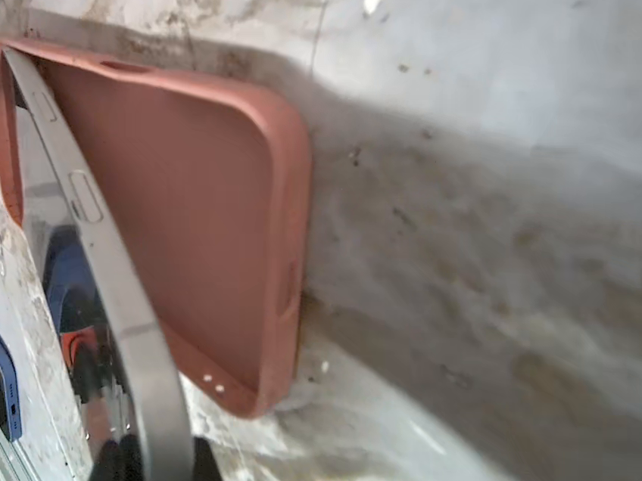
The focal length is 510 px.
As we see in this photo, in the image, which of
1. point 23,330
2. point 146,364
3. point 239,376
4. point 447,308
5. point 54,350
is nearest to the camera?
point 146,364

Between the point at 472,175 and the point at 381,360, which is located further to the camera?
the point at 381,360

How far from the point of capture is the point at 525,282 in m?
0.09

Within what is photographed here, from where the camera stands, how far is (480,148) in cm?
8.5

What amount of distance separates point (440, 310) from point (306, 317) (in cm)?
3.0

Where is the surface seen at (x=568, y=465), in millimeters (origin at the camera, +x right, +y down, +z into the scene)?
(33, 30, 95)

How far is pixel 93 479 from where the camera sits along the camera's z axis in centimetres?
7.9

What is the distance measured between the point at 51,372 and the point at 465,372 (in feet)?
0.69

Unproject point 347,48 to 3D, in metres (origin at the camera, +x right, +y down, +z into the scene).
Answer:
(0.004, -0.031, 0.091)

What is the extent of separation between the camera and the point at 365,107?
9.3 cm

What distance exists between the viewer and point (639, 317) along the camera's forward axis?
0.269 feet

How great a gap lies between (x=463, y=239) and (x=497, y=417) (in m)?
0.03

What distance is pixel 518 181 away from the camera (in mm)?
84

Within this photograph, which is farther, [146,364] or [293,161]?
[293,161]

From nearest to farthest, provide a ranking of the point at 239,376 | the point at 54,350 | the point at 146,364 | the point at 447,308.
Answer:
the point at 146,364 → the point at 447,308 → the point at 239,376 → the point at 54,350

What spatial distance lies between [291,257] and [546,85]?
50 mm

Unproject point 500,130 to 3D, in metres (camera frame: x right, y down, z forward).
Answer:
(0.024, -0.015, 0.082)

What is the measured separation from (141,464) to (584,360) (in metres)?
0.06

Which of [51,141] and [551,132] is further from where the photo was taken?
[51,141]

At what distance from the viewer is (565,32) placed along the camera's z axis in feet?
0.24

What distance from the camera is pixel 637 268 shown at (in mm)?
80

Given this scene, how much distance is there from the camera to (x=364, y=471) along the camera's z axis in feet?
0.40

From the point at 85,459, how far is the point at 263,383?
171mm
